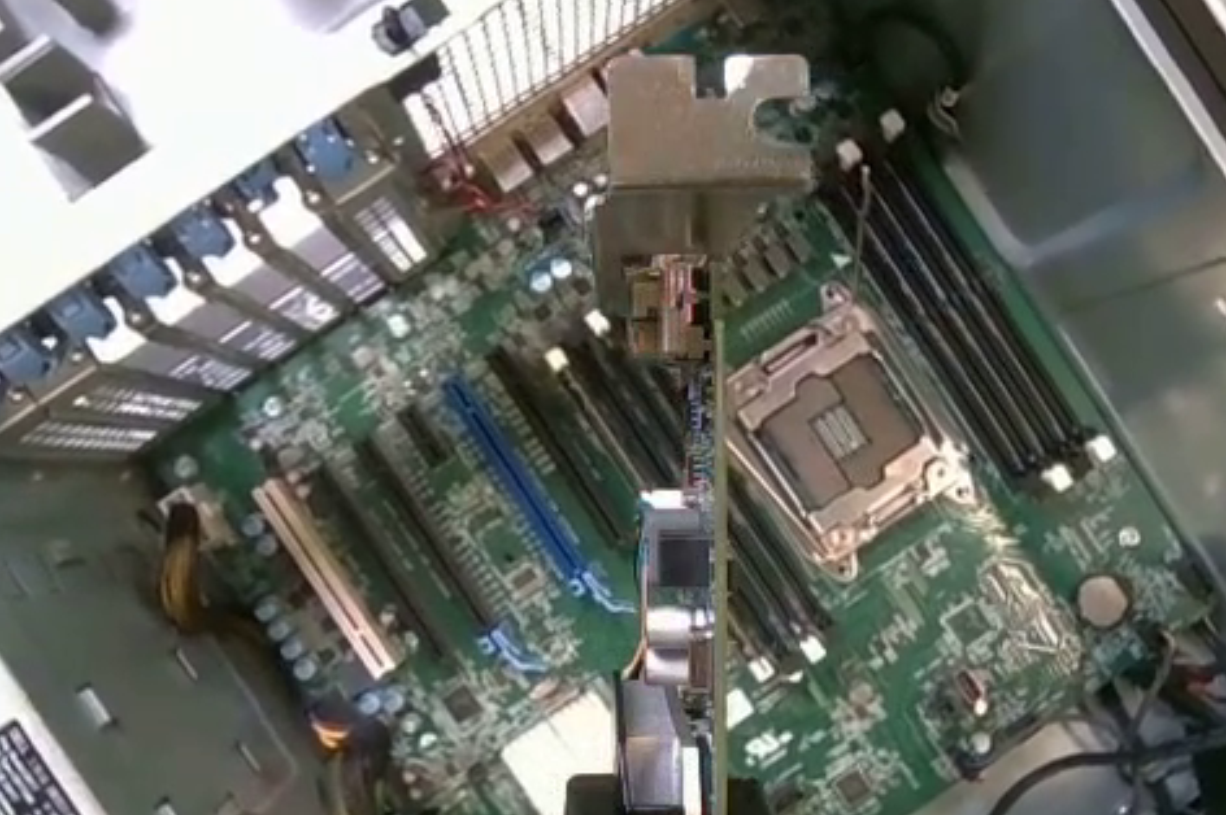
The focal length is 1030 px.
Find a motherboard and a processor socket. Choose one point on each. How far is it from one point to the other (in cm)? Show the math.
Motherboard: pixel (416, 497), depth ≈ 39.9 cm
Processor socket: pixel (837, 437), depth ≈ 39.9 cm
Gap in the image plane ≈ 16.5 cm
Depth gap = 39.9 - 39.9 = 0.0 cm
Straight-line distance = √(gap in the image plane² + depth gap²) = √(16.5² + 0.0²) = 16.5 cm
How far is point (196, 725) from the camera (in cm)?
32.7
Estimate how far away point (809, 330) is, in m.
0.40
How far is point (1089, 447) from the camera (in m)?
0.39
